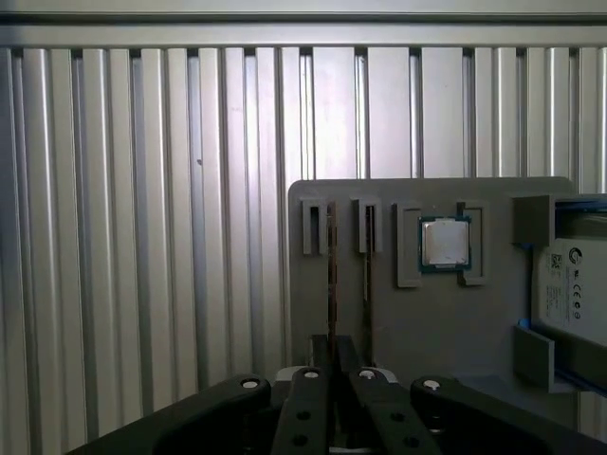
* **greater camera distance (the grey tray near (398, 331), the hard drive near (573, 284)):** the grey tray
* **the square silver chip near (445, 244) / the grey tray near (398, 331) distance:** 69 mm
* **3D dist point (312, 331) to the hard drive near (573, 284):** 165 mm
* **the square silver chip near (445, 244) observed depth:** 251 mm
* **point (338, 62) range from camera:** 264 mm
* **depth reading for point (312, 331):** 261 mm
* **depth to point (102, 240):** 260 mm
